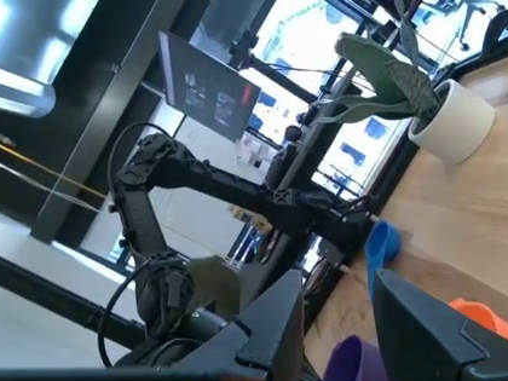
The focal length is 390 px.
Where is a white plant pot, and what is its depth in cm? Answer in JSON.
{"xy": [455, 133], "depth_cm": 52.1}
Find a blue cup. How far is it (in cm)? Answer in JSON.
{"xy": [382, 247], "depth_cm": 56.8}
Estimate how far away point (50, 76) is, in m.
2.972
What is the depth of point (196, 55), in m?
1.127
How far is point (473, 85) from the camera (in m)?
0.652
